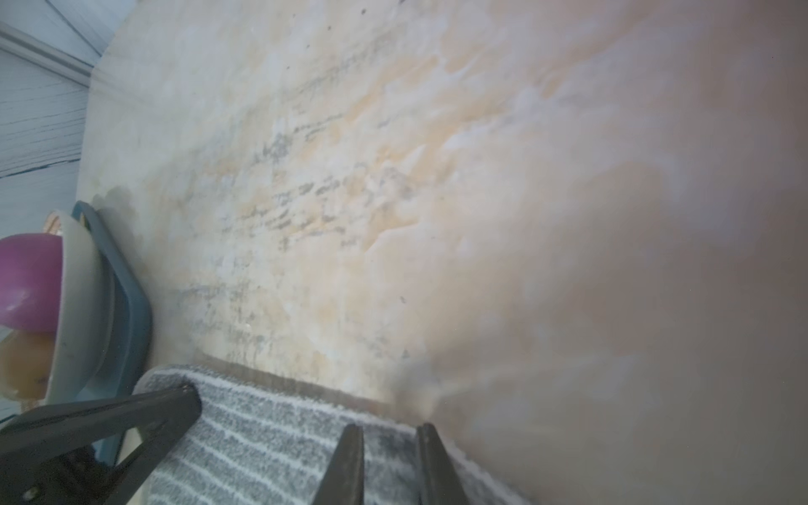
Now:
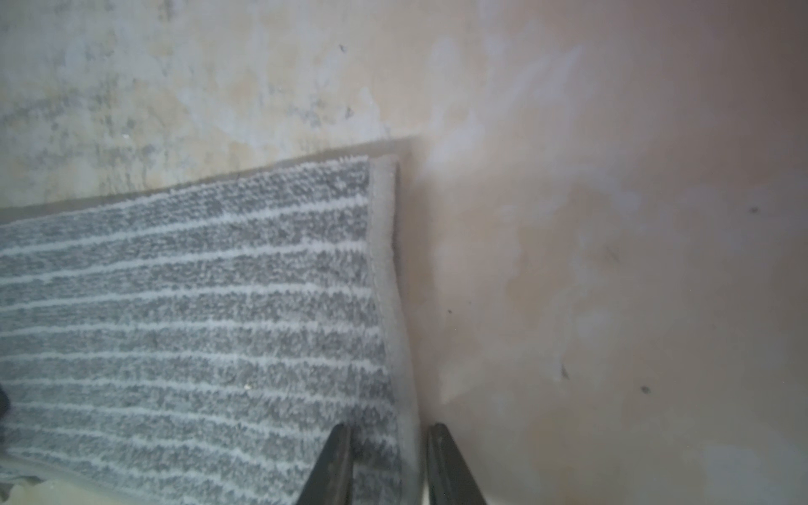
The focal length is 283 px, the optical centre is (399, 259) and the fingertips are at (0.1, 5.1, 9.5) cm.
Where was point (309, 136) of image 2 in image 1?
[372, 364]
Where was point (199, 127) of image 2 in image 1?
[294, 332]
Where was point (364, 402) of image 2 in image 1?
out of view
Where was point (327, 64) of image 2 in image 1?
[390, 309]
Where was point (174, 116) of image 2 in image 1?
[279, 319]
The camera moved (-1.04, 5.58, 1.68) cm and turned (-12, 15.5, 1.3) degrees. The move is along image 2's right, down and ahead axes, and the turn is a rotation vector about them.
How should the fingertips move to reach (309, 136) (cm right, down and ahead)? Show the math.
Same point in image 1: (372, 364)
Lens distortion: small, but non-square pixels can throw off triangulation
Depth ~ 9.8 cm
Right of the camera ~ -3.1 cm
Down from the camera ~ -3.9 cm
Offset = (right, down, depth) - fingertips = (-3.1, -3.9, 9.8) - (0.1, 5.1, 9.5) = (-3.2, -9.0, 0.3) cm
Between the fingers? no
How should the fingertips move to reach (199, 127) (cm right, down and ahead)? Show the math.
Same point in image 1: (294, 332)
Lens distortion: small, but non-square pixels can throw off triangulation
Depth ~ 11.1 cm
Right of the camera ~ -7.9 cm
Down from the camera ~ -4.8 cm
Offset = (right, down, depth) - fingertips = (-7.9, -4.8, 11.1) - (0.1, 5.1, 9.5) = (-8.0, -9.9, 1.6) cm
Between the fingers? no
